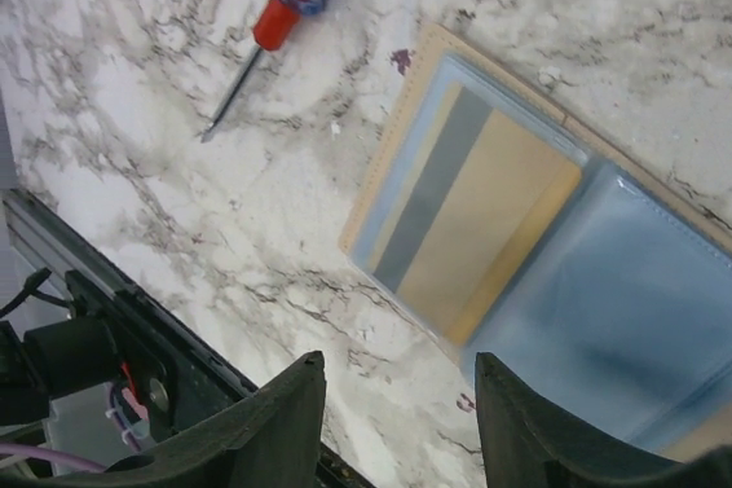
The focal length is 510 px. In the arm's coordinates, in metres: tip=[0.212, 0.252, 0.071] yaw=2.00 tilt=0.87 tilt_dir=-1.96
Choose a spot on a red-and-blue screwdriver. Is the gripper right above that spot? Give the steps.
Red-and-blue screwdriver: pixel (282, 12)
Spot straight below the gripper: (491, 319)
Error right in the picture ≈ -0.090 m
Error up in the picture ≈ 0.115 m
Picture right, in the arm's axes = (cos(yaw), sin(yaw)) = (cos(2.00), sin(2.00)) = (-0.416, 0.909)
Picture up, in the arm's axes = (-sin(yaw), cos(yaw)) = (-0.909, -0.416)
Move = error right × picture right + error up × picture up = -0.090 × (-0.416, 0.909) + 0.115 × (-0.909, -0.416) = (-0.067, -0.130) m
Goal = tip + move = (0.212, 0.252) + (-0.067, -0.130) = (0.145, 0.122) m
Distance to move = √((-0.067)² + (-0.130)²) = 0.146 m
Lined up (within 0.02 m)? 0.146 ≥ 0.02, so no
